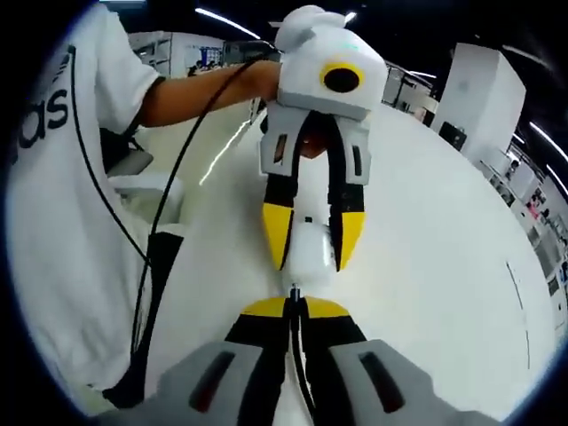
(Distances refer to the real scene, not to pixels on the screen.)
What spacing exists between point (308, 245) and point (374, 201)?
0.505ft

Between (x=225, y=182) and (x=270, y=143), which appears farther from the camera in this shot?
(x=225, y=182)

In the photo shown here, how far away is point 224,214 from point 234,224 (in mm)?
19

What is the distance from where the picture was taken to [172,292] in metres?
0.121

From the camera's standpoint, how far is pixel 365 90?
0.102 meters

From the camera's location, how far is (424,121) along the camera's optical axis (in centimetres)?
265.9

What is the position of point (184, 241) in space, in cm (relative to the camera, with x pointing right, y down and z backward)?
(-10.6, 2.4, -15.7)

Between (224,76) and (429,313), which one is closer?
(429,313)

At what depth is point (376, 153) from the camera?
37.0cm

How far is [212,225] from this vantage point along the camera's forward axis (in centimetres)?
17.6

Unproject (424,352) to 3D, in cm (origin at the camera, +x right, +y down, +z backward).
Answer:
(11.8, 12.4, -10.4)

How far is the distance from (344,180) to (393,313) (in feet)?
0.411

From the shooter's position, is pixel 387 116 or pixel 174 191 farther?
pixel 387 116

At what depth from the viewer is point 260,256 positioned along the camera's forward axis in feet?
0.531

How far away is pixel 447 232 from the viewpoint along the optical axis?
226mm

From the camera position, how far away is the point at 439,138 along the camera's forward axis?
0.914m

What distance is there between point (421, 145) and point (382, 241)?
598mm

